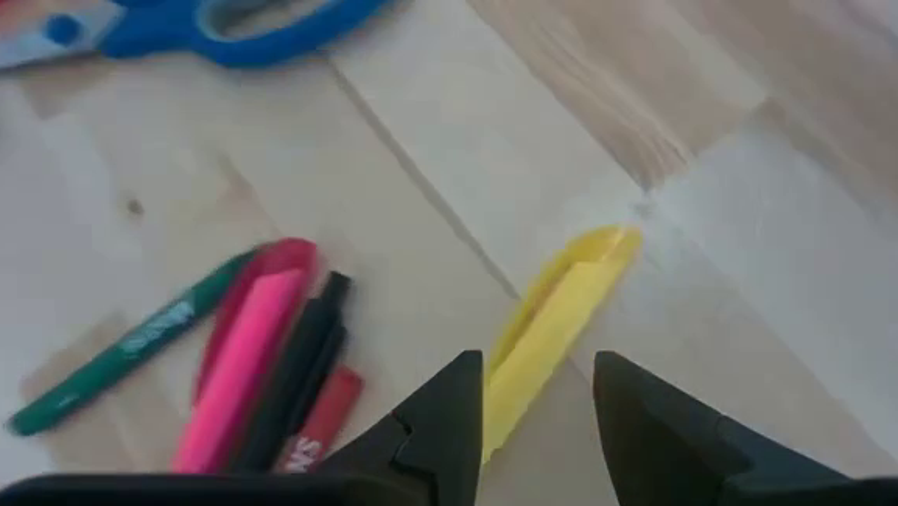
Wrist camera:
approach-axis distance from fingertips to the yellow pen at (540,337):
0.7 in
